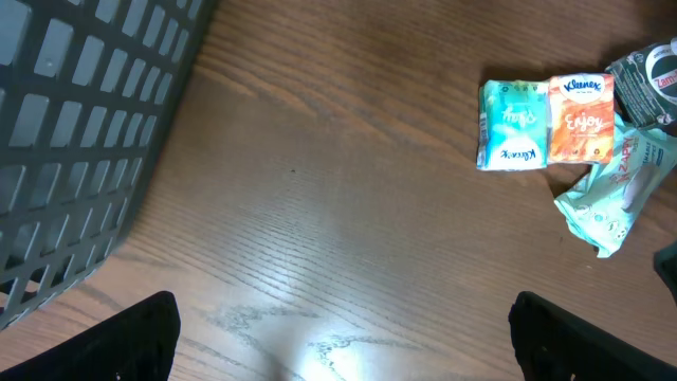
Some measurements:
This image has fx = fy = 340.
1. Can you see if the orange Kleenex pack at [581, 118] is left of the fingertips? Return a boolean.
false
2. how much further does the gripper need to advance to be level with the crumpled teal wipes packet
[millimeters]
Along the tool axis, the crumpled teal wipes packet sits beyond the tool tip by 182 millimeters.
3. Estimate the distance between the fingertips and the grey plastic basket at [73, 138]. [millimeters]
The grey plastic basket is located 189 millimeters from the end effector's fingertips.
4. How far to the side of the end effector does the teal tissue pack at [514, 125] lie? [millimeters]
The off-center distance of the teal tissue pack at [514, 125] from the gripper centerline is 143 millimeters right.
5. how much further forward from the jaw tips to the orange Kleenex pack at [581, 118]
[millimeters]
Along the tool axis, the orange Kleenex pack at [581, 118] sits beyond the tool tip by 208 millimeters.
